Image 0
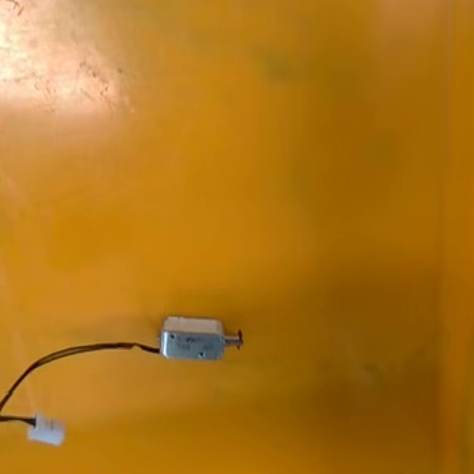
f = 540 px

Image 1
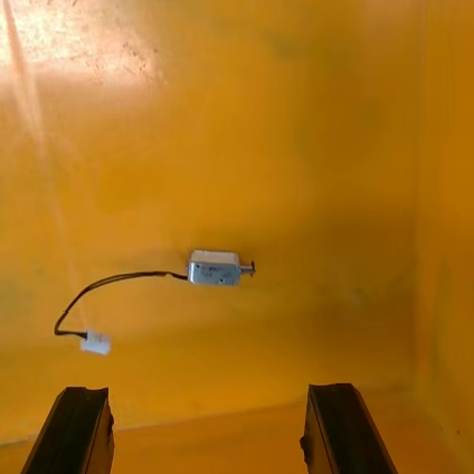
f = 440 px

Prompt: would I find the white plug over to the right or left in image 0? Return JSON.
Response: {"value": "left"}

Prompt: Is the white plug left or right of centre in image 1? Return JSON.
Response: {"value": "left"}

